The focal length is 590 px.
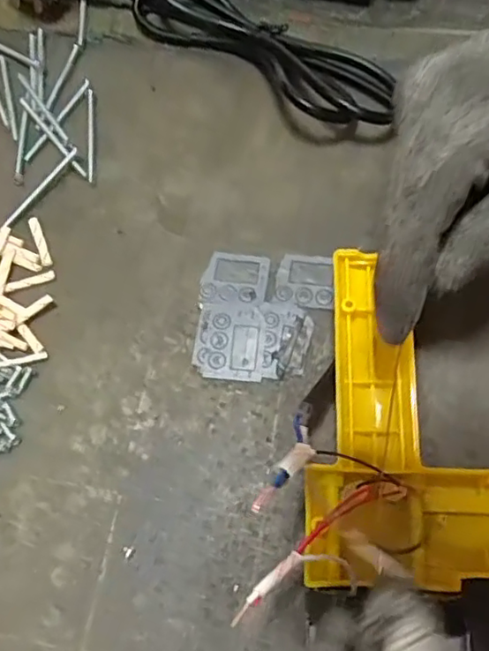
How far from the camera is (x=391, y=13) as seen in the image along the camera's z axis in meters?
0.38

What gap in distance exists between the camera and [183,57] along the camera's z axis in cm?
36.6

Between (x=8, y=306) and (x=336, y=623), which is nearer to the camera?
(x=336, y=623)

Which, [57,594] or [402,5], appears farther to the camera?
[402,5]

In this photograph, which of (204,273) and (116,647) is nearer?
(116,647)

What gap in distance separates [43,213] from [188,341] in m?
0.11

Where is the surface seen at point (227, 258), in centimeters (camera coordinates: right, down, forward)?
(-0.9, -3.4, 31.4)

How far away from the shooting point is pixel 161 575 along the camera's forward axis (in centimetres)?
25.4

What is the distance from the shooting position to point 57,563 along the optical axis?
258 millimetres

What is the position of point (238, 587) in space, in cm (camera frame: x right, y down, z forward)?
(-0.3, 11.5, 24.9)

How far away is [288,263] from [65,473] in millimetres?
153

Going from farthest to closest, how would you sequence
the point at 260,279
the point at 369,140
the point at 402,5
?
1. the point at 402,5
2. the point at 369,140
3. the point at 260,279

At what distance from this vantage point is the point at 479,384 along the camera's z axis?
280 millimetres

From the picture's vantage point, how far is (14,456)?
0.904ft

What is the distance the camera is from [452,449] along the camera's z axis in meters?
0.27

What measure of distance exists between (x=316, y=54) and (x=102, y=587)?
309mm

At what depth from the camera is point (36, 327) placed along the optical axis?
300 millimetres

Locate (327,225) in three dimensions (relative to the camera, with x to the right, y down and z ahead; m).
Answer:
(0.043, -0.052, 0.316)

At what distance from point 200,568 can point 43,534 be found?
0.07 metres

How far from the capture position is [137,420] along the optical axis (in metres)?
0.28

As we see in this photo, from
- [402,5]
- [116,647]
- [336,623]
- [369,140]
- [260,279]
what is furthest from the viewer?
[402,5]

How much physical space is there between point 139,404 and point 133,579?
80mm

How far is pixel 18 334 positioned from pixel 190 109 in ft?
0.54
